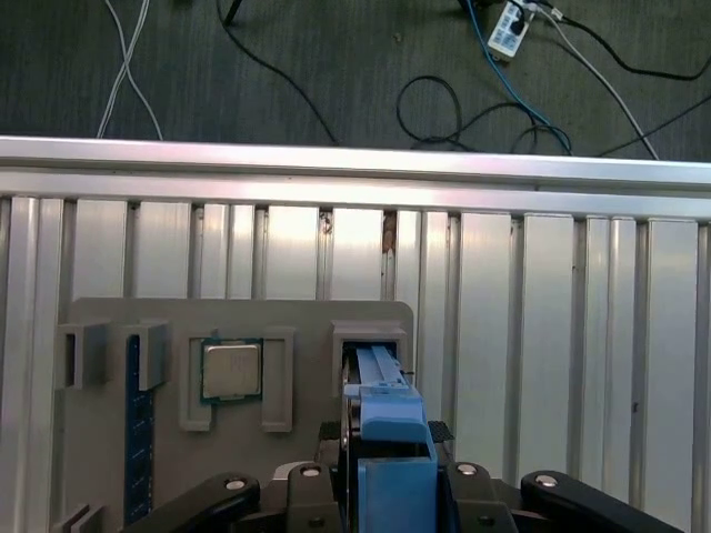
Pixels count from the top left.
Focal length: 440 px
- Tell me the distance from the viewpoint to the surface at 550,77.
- 113.2 cm
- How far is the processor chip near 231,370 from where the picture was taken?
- 25.4 cm
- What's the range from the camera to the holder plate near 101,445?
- 26.1 cm
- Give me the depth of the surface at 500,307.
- 27.5 cm
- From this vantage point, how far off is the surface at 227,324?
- 26.3 cm
